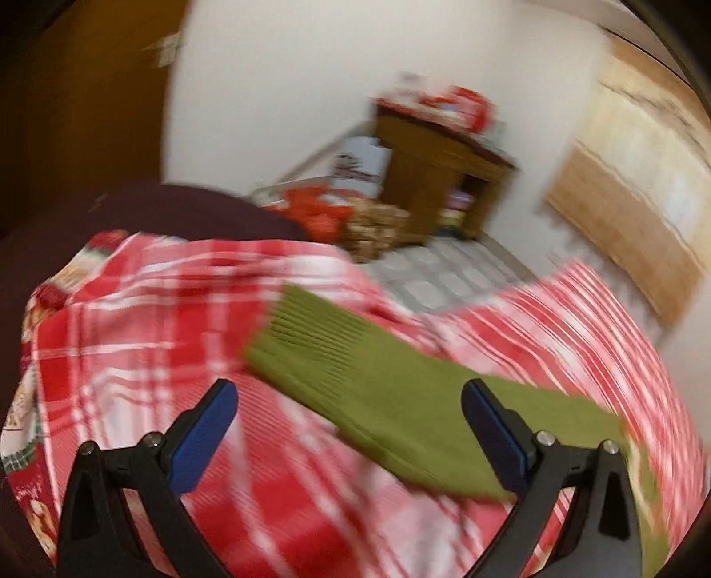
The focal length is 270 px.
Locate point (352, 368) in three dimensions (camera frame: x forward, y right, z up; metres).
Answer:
(0.172, 0.003, -0.042)

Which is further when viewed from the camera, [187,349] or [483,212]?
[483,212]

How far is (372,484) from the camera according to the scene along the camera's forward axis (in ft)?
0.424

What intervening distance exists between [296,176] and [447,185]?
868 millimetres

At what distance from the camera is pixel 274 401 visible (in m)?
0.148

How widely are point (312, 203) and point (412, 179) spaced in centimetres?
54.4

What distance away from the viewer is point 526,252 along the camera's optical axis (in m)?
1.799

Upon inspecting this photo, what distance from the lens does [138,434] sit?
0.102m

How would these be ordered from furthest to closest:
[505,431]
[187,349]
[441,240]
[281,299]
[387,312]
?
[441,240], [387,312], [281,299], [187,349], [505,431]

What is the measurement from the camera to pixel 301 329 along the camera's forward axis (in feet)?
0.615

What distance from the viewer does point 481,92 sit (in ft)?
5.041

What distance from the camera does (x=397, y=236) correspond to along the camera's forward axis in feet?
4.661

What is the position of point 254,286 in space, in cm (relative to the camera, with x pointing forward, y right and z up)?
(20.2, -7.1, 1.3)

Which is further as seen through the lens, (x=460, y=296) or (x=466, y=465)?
(x=460, y=296)

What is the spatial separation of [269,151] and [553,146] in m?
2.009

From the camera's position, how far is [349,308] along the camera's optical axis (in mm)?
214

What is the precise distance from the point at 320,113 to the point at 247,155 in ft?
1.478

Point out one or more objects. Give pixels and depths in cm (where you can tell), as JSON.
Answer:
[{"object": "tan patterned curtain", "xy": [632, 191]}, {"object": "red-and-white plaid bedspread", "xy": [133, 346], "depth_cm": 13.8}, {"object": "brown wooden desk", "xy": [440, 178], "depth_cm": 129.7}]
